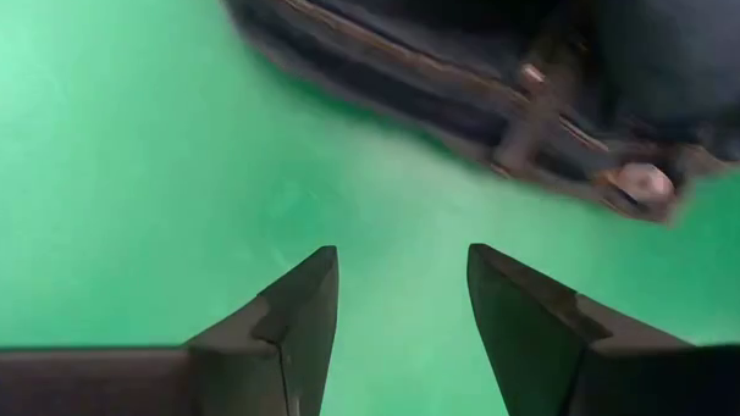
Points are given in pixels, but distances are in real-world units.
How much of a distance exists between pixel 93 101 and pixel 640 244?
280 millimetres

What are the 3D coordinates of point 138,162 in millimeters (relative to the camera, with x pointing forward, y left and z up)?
(177, 105, 21)

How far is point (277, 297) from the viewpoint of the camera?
74mm

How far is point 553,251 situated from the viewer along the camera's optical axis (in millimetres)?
208

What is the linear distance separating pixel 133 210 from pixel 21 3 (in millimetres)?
99

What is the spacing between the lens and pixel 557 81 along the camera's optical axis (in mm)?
166

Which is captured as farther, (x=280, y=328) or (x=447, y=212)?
(x=447, y=212)

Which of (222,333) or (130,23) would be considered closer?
(222,333)

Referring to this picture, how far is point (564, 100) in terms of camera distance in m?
0.169

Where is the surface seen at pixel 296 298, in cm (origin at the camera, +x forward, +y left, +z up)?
(7.3, 1.4, -1.7)

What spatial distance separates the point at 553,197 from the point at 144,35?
21.1 centimetres

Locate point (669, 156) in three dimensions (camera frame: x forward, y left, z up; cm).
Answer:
(17.9, -13.5, 2.3)

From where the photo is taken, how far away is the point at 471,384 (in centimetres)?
20.8

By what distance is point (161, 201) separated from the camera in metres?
0.180

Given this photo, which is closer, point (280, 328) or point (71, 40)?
point (280, 328)

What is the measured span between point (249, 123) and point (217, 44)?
38 mm

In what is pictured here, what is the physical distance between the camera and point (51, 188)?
173 mm

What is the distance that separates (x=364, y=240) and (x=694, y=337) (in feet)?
0.642

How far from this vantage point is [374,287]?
0.197 metres

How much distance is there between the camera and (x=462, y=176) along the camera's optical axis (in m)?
0.198

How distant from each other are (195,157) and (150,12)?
0.067m
